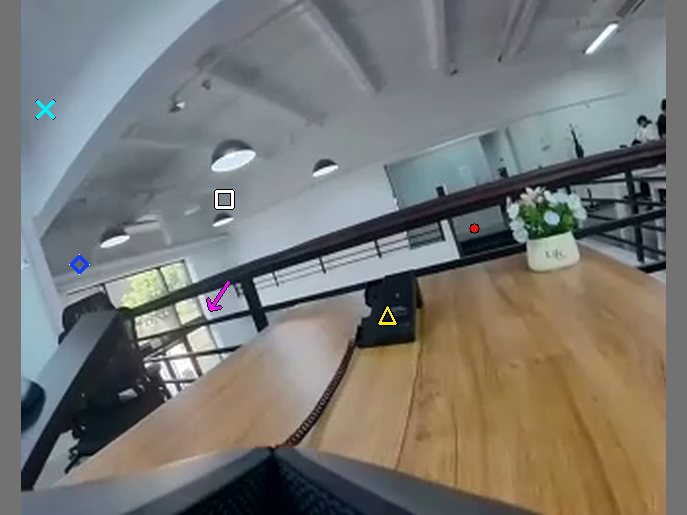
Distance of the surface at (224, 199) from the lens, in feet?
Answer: approx. 19.3 feet
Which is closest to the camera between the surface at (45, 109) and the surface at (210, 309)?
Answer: the surface at (45, 109)
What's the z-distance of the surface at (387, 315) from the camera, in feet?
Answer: approx. 2.0 feet
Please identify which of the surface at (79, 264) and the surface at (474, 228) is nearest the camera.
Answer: the surface at (79, 264)
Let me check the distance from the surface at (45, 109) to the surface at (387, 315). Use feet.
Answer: approx. 10.2 feet
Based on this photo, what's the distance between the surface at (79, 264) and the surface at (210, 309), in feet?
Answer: approx. 8.6 feet
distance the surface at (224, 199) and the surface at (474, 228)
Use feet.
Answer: approx. 15.9 feet
